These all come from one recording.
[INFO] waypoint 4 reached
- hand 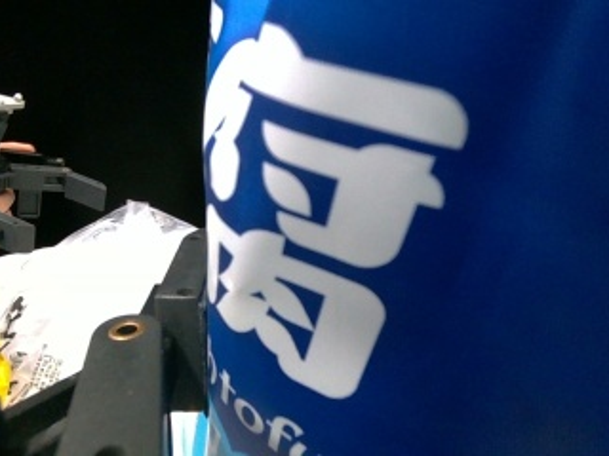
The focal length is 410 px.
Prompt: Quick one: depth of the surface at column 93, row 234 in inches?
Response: 15.0 inches

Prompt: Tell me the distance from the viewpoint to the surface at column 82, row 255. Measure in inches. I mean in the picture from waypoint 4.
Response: 14.4 inches

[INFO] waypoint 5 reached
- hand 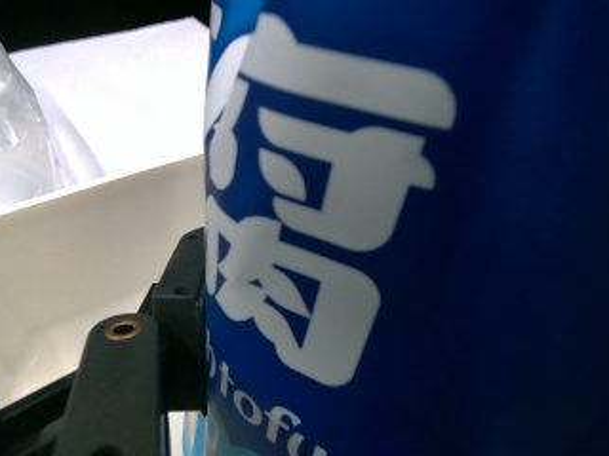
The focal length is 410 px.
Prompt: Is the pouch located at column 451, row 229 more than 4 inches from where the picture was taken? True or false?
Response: false

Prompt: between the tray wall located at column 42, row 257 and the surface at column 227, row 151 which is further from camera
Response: the tray wall located at column 42, row 257

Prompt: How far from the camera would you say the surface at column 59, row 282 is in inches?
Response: 7.6 inches

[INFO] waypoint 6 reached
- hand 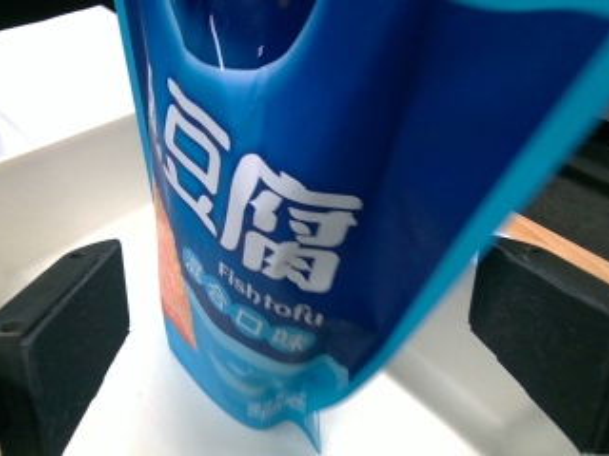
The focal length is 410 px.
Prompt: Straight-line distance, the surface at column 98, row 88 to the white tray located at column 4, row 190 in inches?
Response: 9.7 inches

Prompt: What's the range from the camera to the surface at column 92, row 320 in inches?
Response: 2.9 inches

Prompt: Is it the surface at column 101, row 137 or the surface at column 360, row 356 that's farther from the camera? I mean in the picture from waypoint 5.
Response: the surface at column 101, row 137

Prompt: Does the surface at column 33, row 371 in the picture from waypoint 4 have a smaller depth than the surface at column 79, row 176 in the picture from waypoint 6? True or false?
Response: false

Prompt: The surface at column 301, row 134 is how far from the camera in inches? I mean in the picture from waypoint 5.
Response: 2.0 inches

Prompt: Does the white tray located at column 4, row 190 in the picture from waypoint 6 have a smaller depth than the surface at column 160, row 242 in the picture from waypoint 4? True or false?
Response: true

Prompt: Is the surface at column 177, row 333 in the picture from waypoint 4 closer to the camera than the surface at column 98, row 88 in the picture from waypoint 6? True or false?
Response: true

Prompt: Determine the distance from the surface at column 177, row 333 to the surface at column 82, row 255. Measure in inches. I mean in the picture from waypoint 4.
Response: 13.2 inches

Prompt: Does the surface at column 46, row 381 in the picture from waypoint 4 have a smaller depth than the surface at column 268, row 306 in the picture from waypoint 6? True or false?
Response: false

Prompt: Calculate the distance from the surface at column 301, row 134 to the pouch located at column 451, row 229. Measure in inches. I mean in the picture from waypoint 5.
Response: 0.8 inches

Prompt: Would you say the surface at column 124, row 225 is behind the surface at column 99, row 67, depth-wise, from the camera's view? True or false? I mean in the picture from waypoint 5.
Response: false

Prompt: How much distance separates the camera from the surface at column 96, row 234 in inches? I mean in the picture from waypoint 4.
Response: 15.0 inches

